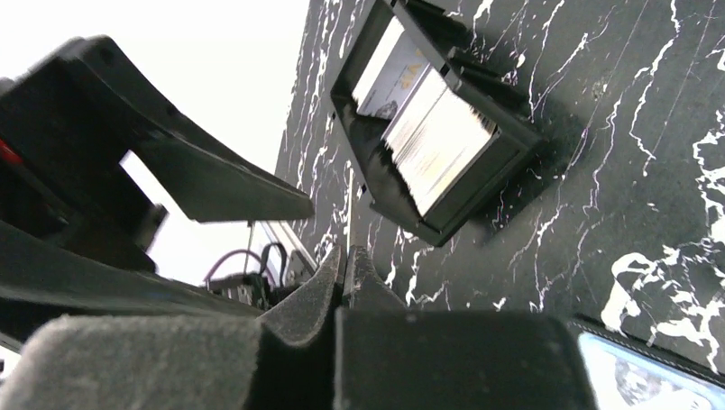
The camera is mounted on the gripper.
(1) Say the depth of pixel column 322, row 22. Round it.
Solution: Looks like 23 in.
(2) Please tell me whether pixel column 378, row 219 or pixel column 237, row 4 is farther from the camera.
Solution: pixel column 237, row 4
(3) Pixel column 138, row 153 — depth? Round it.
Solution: Estimated at 7 in.
